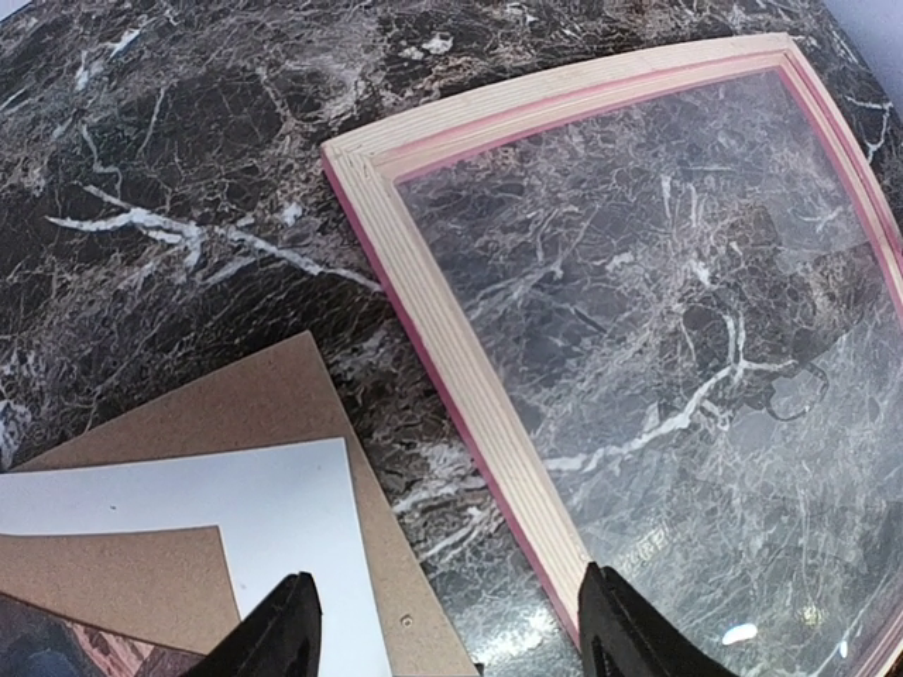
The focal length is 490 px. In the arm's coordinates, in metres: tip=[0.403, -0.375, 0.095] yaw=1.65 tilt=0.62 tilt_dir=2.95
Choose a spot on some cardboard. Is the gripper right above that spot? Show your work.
Cardboard: at (270, 409)
Going straight down, the gripper lands at: (409, 527)
Error right in the picture: about -0.049 m
Error up in the picture: about 0.042 m
Picture right, in the arm's axes = (cos(yaw), sin(yaw)) = (cos(1.65), sin(1.65)) = (-0.079, 0.997)
Picture up, in the arm's axes = (-sin(yaw), cos(yaw)) = (-0.997, -0.079)
Move = error right * picture right + error up * picture up = -0.049 * (-0.079, 0.997) + 0.042 * (-0.997, -0.079) = (-0.038, -0.052) m
Goal = tip + move = (0.403, -0.375) + (-0.038, -0.052) = (0.365, -0.427) m
Length of the move = sqrt((-0.038)^2 + (-0.052)^2) = 0.064 m
Lined up (within 0.02 m)? 0.064 >= 0.02, so no
